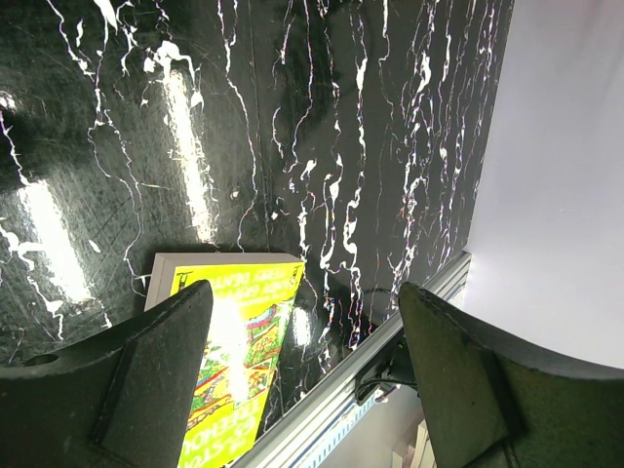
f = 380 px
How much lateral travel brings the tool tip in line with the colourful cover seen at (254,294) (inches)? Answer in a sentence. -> The left/right displacement of the colourful cover relative to the tool tip is 1.8 inches left.
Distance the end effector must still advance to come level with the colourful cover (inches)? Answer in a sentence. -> The approach depth from the fingertips to the colourful cover is about 3.1 inches.
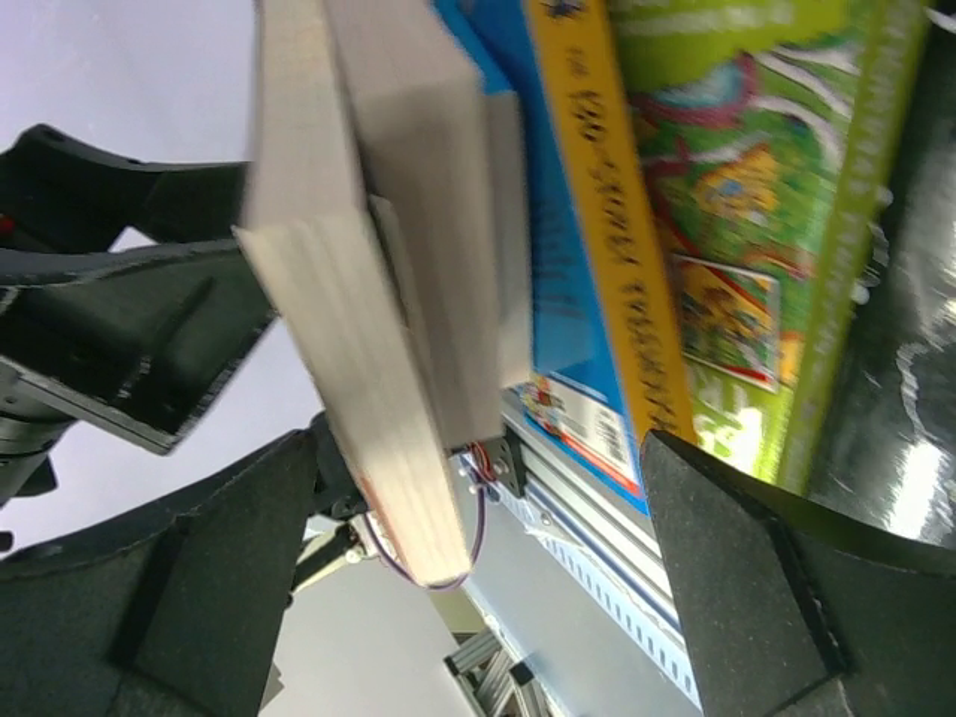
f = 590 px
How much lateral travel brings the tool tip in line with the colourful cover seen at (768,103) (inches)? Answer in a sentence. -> The left/right displacement of the colourful cover seen at (768,103) relative to the tool tip is 2.8 inches right.
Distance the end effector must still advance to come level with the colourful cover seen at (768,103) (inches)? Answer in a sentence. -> The approach depth from the fingertips to the colourful cover seen at (768,103) is about 2.2 inches.
